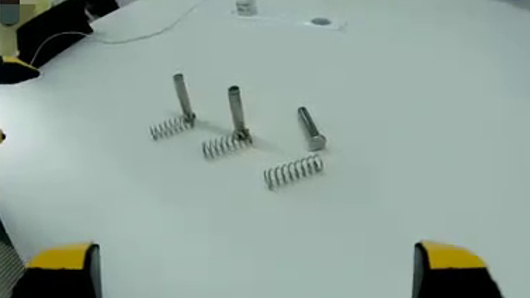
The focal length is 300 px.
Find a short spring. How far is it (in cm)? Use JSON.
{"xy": [283, 175], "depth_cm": 25.5}
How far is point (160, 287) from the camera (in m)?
0.179
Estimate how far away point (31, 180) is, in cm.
27.2
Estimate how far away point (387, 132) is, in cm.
29.0
